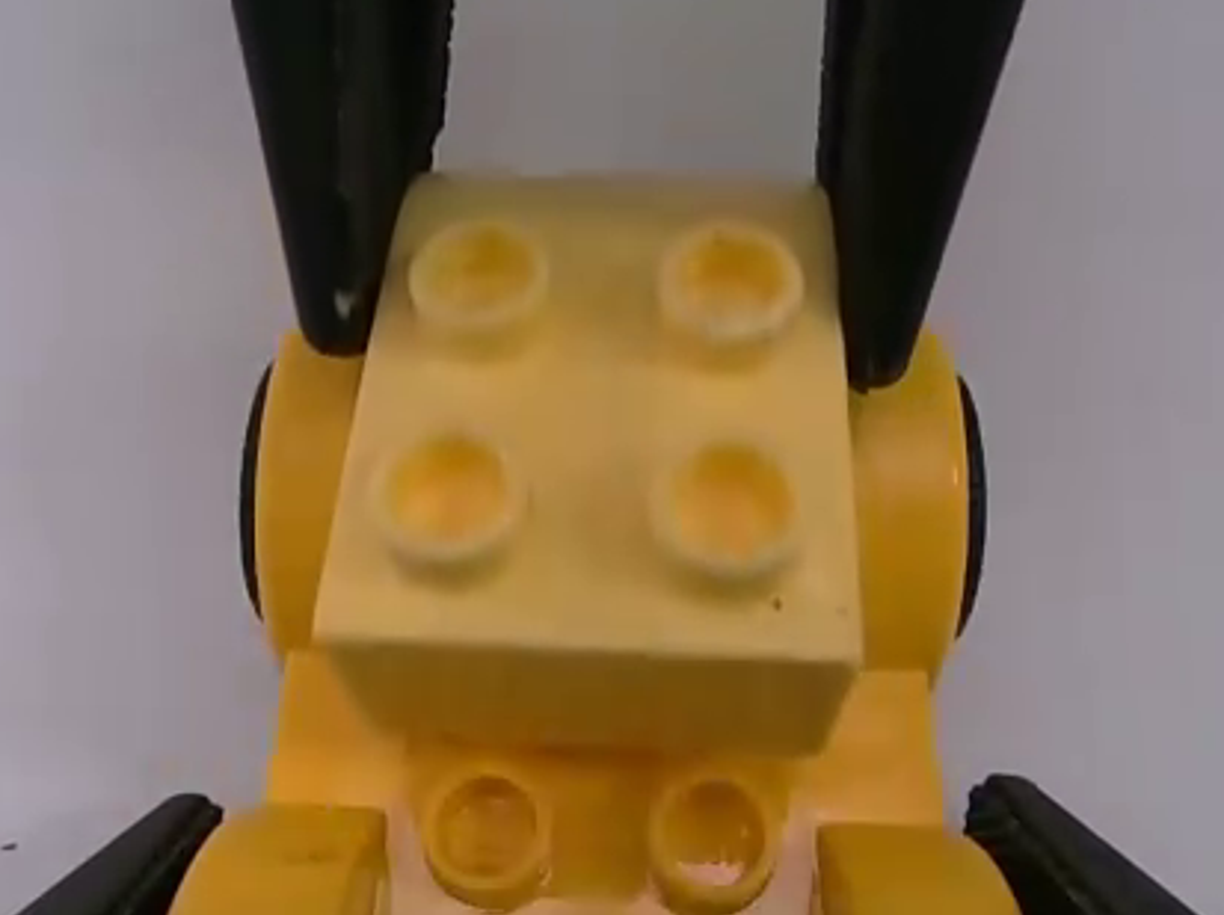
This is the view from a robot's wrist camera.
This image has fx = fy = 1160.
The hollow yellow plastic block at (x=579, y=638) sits 7.2 cm from the camera.
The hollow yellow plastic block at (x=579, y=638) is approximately 3.4 cm in width.
